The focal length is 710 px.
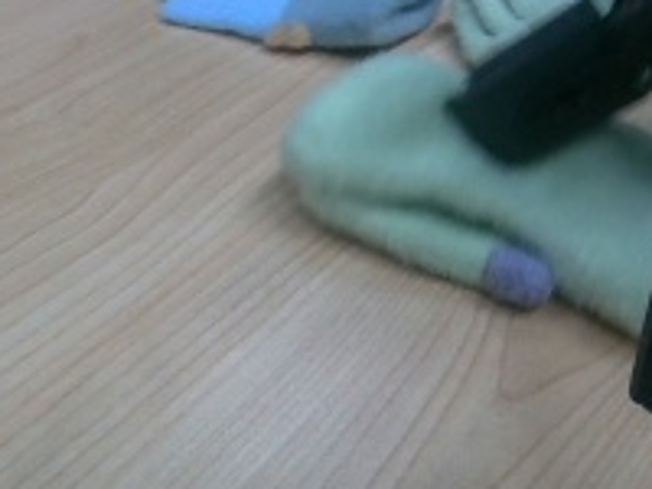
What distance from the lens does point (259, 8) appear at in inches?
11.51

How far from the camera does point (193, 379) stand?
0.518 ft

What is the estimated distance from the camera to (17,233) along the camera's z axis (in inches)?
7.67

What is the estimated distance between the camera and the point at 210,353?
163 mm

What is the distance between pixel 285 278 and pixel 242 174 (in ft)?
0.159

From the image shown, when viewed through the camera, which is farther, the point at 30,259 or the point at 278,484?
the point at 30,259

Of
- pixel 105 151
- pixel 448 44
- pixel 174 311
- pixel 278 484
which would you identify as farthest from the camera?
pixel 448 44

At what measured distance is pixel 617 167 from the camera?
18.7cm

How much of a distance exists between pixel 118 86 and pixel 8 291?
0.364ft

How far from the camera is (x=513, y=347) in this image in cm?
16.9

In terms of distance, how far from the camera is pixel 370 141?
0.188m

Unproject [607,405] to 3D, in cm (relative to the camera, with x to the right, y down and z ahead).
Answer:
(5.8, 3.4, 15.7)

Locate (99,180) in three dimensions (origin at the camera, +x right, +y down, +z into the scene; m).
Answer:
(-0.071, -0.020, 0.214)

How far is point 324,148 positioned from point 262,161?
4.2 centimetres

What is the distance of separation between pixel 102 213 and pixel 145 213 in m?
0.013

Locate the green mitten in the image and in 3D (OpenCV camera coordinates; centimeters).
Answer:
(519, 197), at (4.6, -1.1, 17.9)

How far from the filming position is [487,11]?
0.261 meters

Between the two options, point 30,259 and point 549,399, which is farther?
point 30,259
